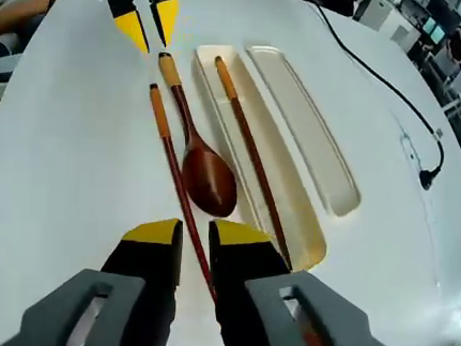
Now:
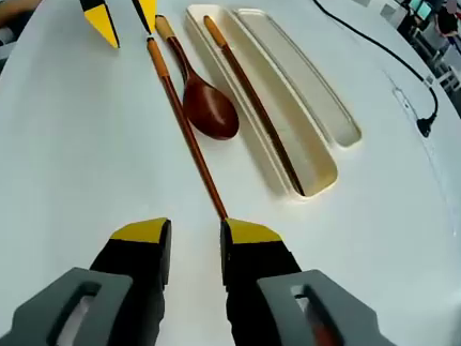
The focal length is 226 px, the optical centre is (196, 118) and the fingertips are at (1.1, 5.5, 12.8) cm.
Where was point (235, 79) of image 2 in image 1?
[240, 139]
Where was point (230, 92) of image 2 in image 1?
[230, 159]
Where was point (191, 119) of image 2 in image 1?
[189, 190]
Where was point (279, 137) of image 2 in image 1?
[276, 209]
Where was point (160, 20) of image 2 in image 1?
[167, 61]
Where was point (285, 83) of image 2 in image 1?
[288, 144]
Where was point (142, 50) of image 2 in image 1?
[145, 99]
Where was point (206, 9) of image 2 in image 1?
[218, 49]
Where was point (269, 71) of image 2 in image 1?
[274, 130]
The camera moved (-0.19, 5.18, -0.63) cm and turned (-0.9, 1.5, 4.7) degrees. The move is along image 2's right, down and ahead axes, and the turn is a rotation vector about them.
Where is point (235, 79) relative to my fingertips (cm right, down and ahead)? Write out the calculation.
Match in image 1: (240, 139)
Lens distortion: small
Without the rotation = (240, 139) rotated by (0.9, -1.5, -4.7) degrees = (235, 132)
Parallax in y = 132 − 79 = 53 px
Pixels from centre = 132 − 118 = 14 px
Depth = (focal length × move down − pixels from centre × move ahead) ÷ parallax = (226 × 5.18 − 14 × (-0.63)) ÷ 53 = (1170.68 − (-8.82)) ÷ 53 = 1179.5 ÷ 53 = 22.3 cm
Right of the camera = (x − centre x) × depth ÷ focal length = (235 − 196) × 22.3 ÷ 226 = 3.8 cm
Down from the camera = (y − centre y) × depth ÷ focal length = (79 − 118) × 22.3 ÷ 226 = -3.8 cm
Offset = (right, down, depth) − fingertips = (3.8, -3.8, 22.3) − (1.1, 5.5, 12.8) = (2.7, -9.3, 9.5) cm
Would closing now pinch that exact spot? no
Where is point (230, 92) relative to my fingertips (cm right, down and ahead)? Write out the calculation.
Match in image 1: (230, 159)
Lens distortion: small
Without the rotation = (230, 159) rotated by (0.9, -1.5, -4.7) degrees = (227, 153)
Parallax in y = 153 − 92 = 61 px
Pixels from centre = 153 − 118 = 35 px
Depth = (focal length × move down − pixels from centre × move ahead) ÷ parallax = (226 × 5.18 − 35 × (-0.63)) ÷ 61 = (1170.68 − (-22.05)) ÷ 61 = 1192.73 ÷ 61 = 19.6 cm
Right of the camera = (x − centre x) × depth ÷ focal length = (230 − 196) × 19.6 ÷ 226 = 2.9 cm
Down from the camera = (y − centre y) × depth ÷ focal length = (92 − 118) × 19.6 ÷ 226 = -2.3 cm
Offset = (right, down, depth) − fingertips = (2.9, -2.3, 19.6) − (1.1, 5.5, 12.8) = (1.8, -7.8, 6.8) cm
Would closing now pinch that exact spot? no
